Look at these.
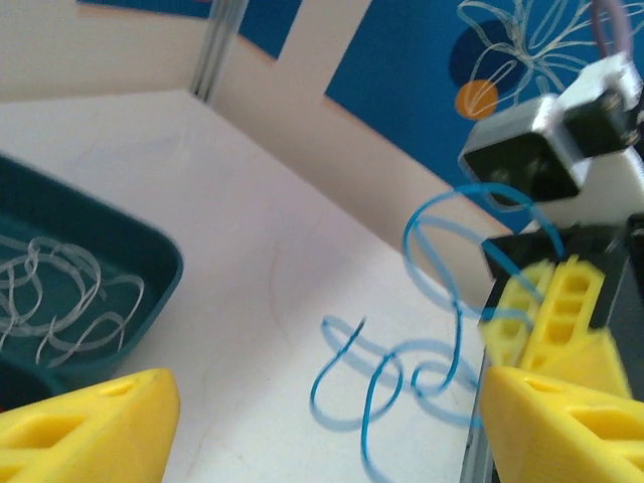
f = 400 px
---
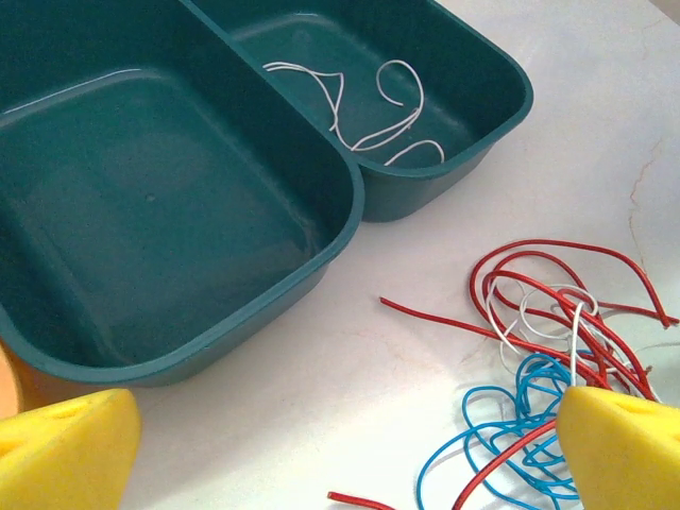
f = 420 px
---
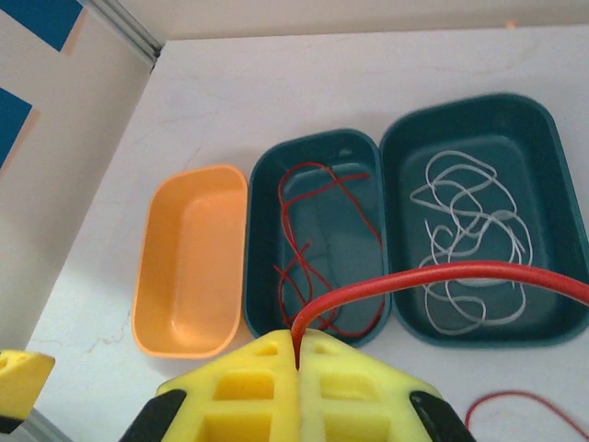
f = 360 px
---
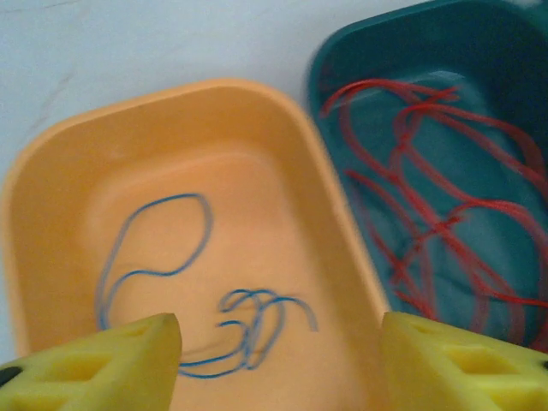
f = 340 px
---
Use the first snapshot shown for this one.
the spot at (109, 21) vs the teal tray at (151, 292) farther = The spot at (109, 21).
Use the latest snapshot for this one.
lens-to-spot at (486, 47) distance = 23.2 cm.
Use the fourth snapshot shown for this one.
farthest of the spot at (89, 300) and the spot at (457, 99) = The spot at (457, 99).
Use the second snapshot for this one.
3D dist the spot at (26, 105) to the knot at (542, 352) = 35.8 cm.
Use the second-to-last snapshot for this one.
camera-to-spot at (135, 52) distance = 75.1 cm.
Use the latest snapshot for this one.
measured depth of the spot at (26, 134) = 23.6 cm.
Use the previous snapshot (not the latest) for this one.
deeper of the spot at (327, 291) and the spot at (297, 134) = The spot at (297, 134).
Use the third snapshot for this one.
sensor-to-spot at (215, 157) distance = 57.8 cm.
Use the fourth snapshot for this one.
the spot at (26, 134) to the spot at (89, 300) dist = 13.1 cm.
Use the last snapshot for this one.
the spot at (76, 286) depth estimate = 19.4 cm.
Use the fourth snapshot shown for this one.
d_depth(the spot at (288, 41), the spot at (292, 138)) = 7.4 cm.
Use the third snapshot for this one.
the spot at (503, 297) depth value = 35.6 cm.
